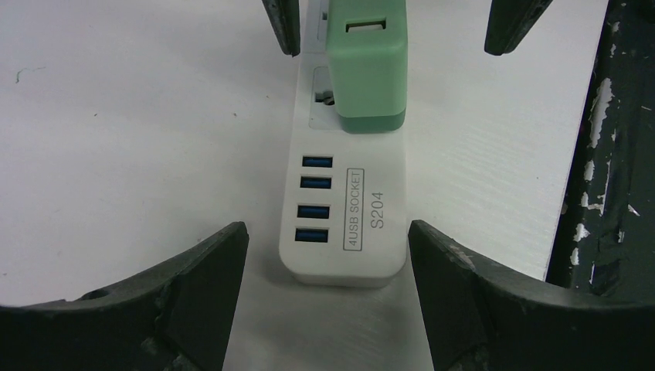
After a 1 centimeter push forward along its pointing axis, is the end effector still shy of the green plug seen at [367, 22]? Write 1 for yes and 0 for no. 1
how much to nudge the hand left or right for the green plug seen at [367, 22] right: 0.5 inches
